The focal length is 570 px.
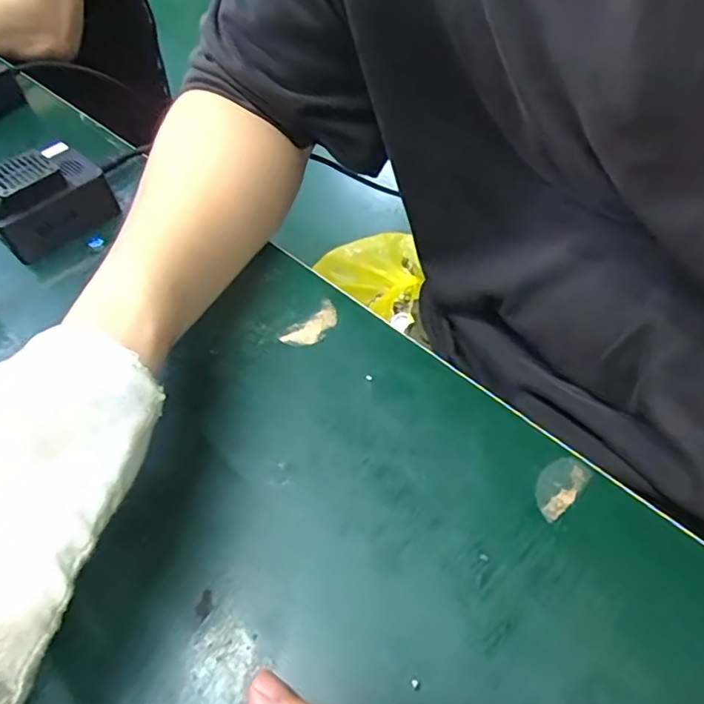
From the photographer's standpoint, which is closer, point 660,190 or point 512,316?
point 660,190

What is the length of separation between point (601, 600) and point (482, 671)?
53 millimetres

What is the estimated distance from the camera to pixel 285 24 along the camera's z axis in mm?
301

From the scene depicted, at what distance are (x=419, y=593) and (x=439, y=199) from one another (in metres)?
0.241

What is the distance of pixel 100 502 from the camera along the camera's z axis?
0.179 m

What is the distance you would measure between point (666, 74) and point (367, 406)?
177mm

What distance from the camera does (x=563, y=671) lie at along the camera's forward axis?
0.661ft

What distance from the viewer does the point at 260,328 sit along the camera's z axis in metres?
0.313

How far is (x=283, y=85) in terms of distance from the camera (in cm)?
32.2

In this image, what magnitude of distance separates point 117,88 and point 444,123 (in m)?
0.595

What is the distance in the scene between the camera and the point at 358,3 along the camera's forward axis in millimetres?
278

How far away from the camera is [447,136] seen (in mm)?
330

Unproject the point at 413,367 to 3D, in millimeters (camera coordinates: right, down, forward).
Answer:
(31, 8, 290)

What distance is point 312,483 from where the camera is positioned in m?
0.255

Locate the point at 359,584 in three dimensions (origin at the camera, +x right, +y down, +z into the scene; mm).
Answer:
(3, 91, 226)

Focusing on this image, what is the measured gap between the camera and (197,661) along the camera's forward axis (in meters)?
0.210

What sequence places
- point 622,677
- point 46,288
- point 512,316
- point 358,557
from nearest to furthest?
1. point 622,677
2. point 358,557
3. point 46,288
4. point 512,316

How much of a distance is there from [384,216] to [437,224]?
133.7 cm

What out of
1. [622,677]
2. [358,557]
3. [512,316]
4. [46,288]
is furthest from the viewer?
[512,316]

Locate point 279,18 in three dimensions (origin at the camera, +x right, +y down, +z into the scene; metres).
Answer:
(-0.039, -0.177, 0.299)

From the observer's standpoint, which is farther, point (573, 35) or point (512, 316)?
point (512, 316)

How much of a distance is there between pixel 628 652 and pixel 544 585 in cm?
3.3

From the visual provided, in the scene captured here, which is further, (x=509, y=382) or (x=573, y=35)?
(x=509, y=382)
